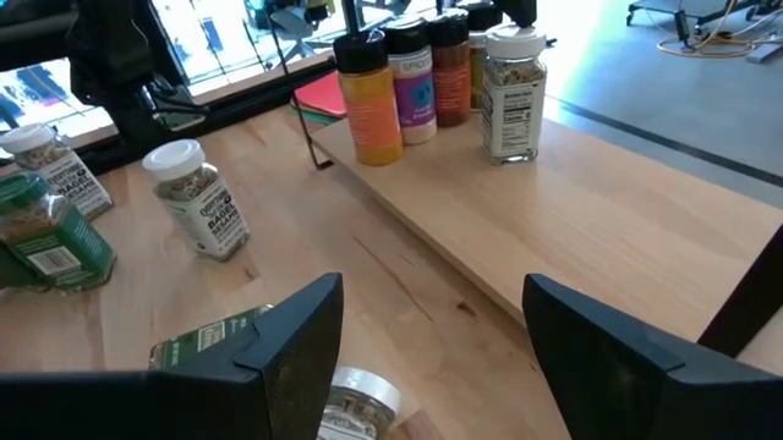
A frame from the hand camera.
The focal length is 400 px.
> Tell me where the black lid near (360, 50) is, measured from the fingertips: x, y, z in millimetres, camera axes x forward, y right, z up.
202, -41, 154
